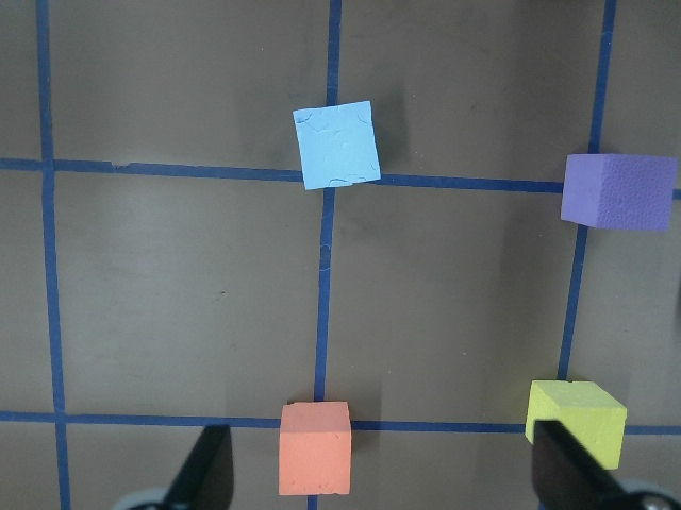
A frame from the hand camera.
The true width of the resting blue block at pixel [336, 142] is 0.056 metres.
